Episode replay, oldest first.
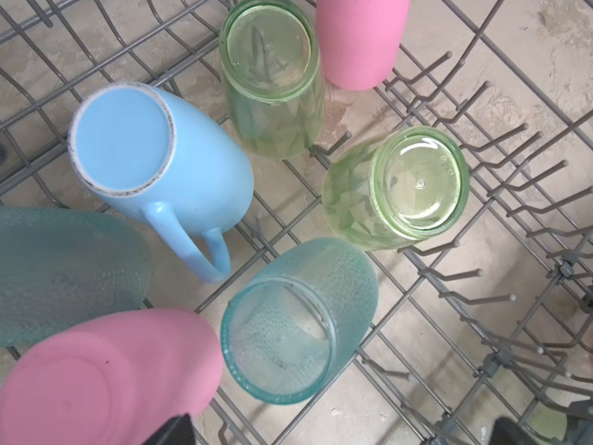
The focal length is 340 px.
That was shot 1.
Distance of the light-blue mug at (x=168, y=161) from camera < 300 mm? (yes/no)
Yes.
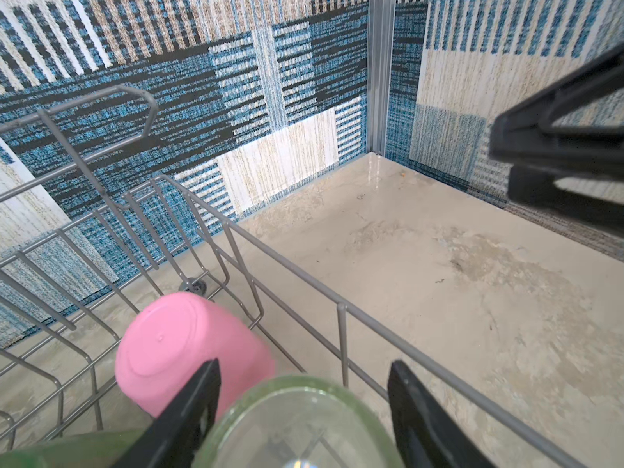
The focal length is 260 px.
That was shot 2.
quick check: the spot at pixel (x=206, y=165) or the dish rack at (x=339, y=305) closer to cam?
dish rack at (x=339, y=305)
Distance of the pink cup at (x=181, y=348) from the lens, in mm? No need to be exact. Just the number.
147
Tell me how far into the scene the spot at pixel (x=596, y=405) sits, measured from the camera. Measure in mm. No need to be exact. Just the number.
237
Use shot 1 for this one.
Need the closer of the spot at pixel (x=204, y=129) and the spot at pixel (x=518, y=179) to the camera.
spot at pixel (x=204, y=129)
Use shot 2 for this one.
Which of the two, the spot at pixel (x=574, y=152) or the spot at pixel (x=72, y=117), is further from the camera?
spot at pixel (x=72, y=117)
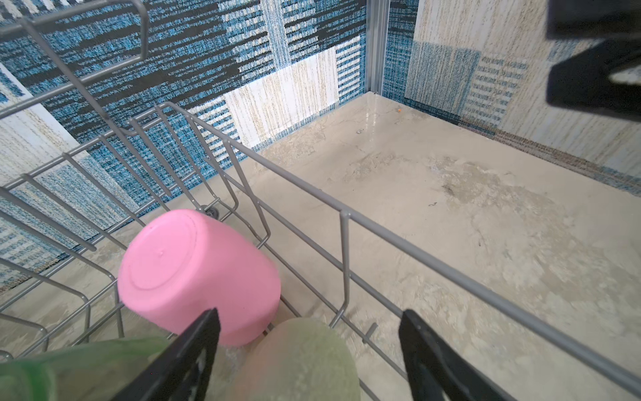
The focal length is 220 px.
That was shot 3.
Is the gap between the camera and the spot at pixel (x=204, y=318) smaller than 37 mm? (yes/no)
No.
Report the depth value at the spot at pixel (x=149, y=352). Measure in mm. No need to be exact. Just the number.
159
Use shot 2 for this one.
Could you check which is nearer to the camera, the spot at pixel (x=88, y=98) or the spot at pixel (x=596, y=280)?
spot at pixel (x=88, y=98)
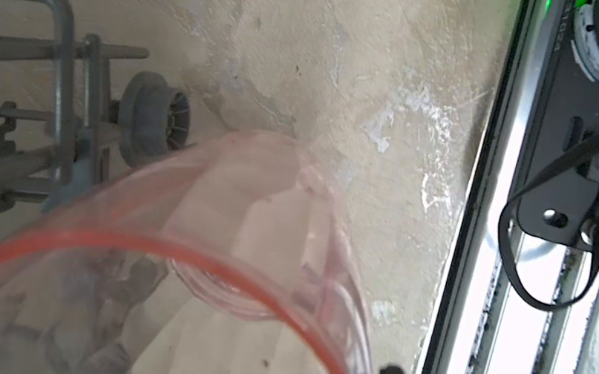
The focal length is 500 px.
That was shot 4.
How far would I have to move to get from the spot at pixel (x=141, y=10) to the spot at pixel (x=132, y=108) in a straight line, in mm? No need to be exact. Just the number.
58
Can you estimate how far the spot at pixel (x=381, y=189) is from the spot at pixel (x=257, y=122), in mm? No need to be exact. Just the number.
63
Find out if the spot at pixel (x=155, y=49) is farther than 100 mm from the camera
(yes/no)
Yes.
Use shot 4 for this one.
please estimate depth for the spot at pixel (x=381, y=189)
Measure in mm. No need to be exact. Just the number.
227
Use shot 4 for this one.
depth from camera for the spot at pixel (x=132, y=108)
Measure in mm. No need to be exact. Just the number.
191
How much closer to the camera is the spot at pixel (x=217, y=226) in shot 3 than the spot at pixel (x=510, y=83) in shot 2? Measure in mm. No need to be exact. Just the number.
229
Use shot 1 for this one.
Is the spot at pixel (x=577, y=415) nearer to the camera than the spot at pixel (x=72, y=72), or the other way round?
spot at pixel (x=577, y=415)
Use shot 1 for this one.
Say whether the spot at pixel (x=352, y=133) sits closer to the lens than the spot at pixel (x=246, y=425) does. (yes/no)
No.
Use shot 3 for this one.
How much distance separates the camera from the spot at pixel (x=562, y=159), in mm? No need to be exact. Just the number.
352
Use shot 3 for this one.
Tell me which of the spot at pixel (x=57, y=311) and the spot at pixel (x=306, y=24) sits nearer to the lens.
spot at pixel (x=57, y=311)
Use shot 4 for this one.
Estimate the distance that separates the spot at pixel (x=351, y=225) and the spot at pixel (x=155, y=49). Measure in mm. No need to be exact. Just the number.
115
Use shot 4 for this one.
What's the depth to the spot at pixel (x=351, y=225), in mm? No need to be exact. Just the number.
233
